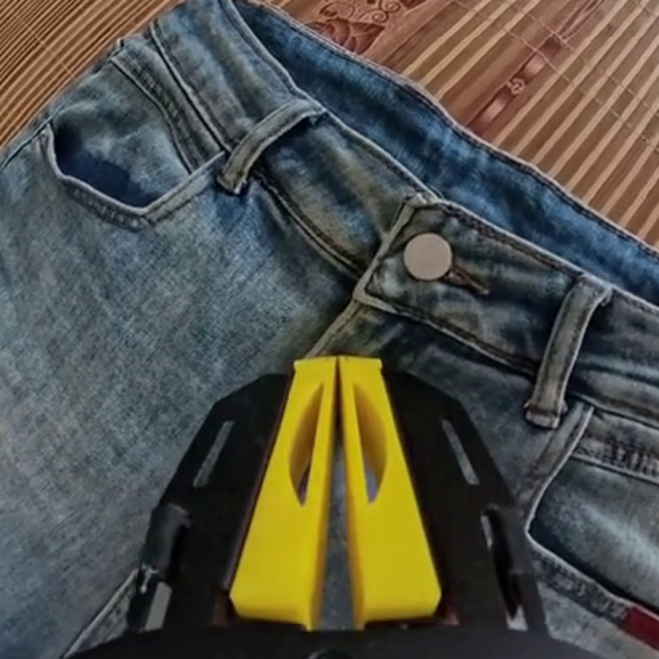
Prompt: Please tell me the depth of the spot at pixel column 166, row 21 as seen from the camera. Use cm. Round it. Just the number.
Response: 35

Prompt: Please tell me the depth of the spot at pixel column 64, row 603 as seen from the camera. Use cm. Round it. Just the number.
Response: 30

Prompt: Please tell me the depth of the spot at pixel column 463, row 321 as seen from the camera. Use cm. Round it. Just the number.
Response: 27

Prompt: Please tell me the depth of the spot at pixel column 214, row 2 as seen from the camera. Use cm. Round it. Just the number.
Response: 35

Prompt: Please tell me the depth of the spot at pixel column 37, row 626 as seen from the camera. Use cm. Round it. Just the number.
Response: 31

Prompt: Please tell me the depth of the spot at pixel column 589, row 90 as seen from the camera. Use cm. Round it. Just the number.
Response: 30

